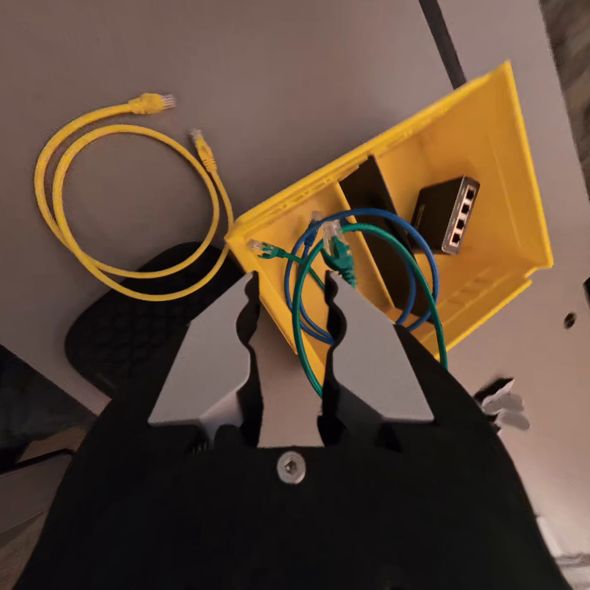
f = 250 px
is the point at <73, 246> closer than 500 millimeters to the camera
(yes/no)
Answer:
yes
Which sits further from the lens, the point at <354, 408> or the point at <79, 134>?
Answer:
point at <79, 134>
Not the pixel distance, the real one: how far is the point at <73, 246> from the point at <255, 27>? Measure in millimeters. Just the number.
Answer:
276
What distance is the point at <484, 304> from the camera at? Measure in millimeters. Just the number.
Answer:
278
Find the distance between the point at <433, 273> and the camera. Measure in millimeters. Just the number.
Answer:
249
